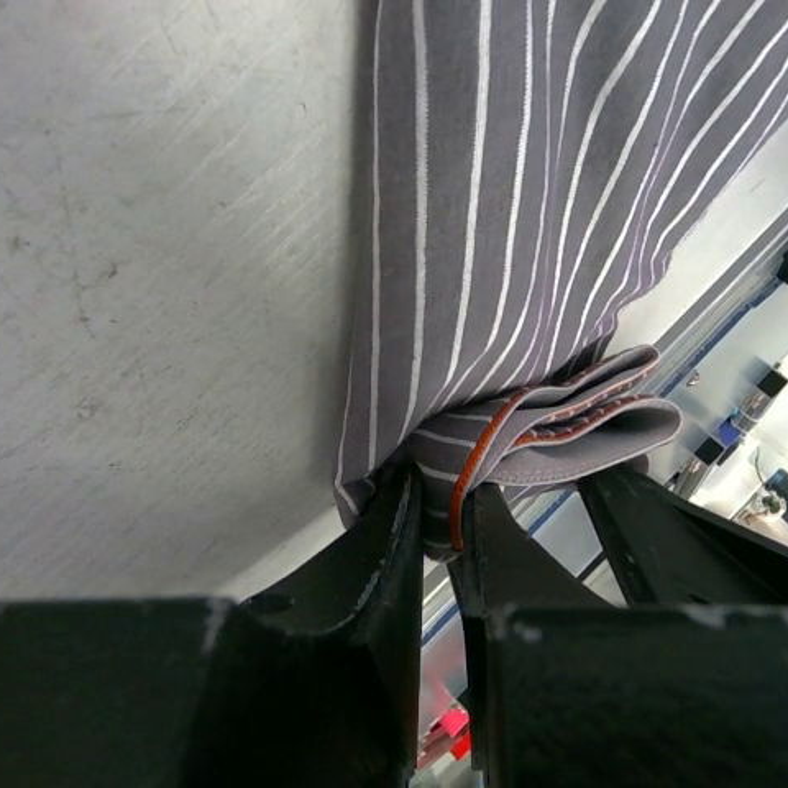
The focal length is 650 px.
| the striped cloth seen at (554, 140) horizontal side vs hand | right |
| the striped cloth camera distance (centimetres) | 10 |
